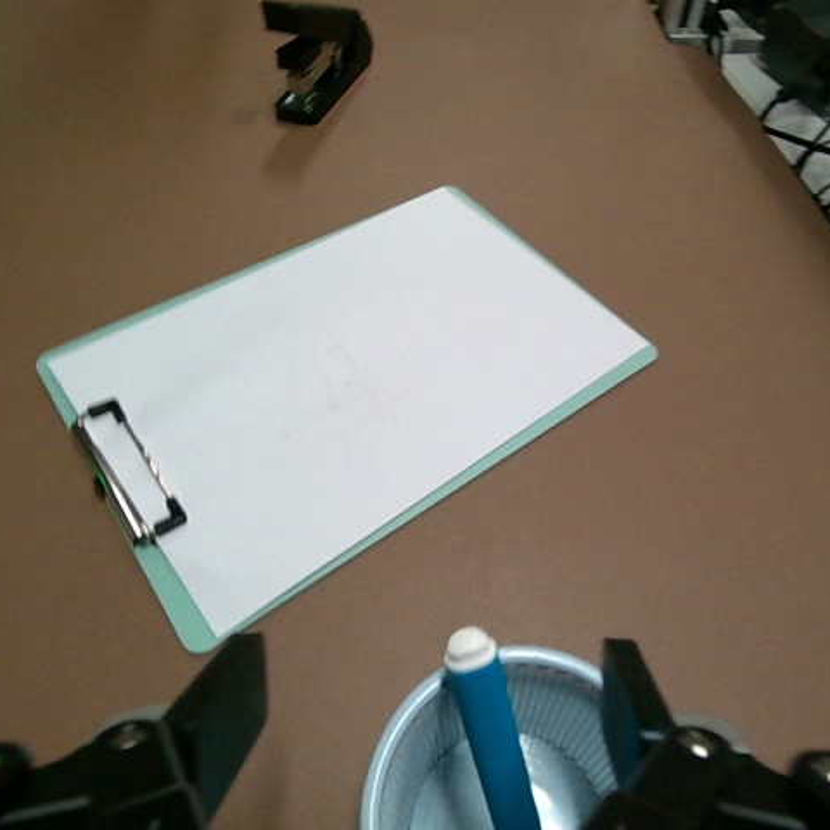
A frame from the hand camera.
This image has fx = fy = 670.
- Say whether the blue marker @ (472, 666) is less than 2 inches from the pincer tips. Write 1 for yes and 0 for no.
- 1
